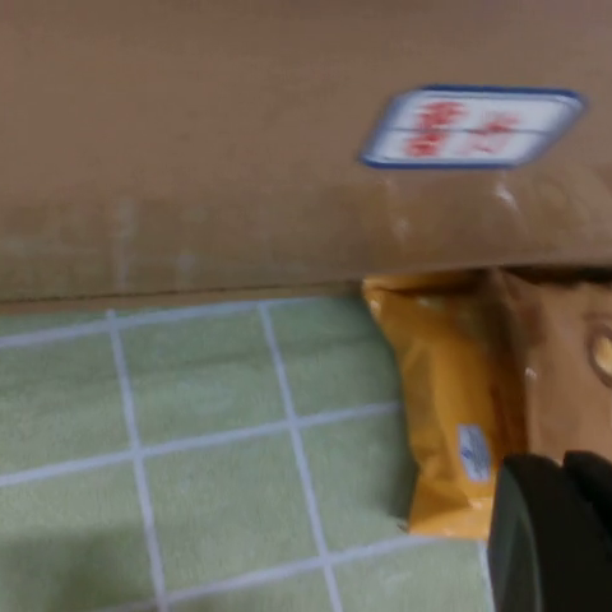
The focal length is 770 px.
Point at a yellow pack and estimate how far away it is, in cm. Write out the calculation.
Pixel: (460, 379)
Endpoints: (435, 296), (481, 538)
Size in pixels = √((481 - 435)² + (538 - 296)²) = 246 px
Physical size ≈ 7.6 cm
Distance from the camera = focal length × physical size / size in pixels = 770 × 7.6 / 246 = 23.8 cm
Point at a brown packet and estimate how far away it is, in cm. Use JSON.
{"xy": [588, 338], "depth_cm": 23.8}
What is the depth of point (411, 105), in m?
0.15
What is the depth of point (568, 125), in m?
0.16
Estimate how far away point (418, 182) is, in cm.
17.7
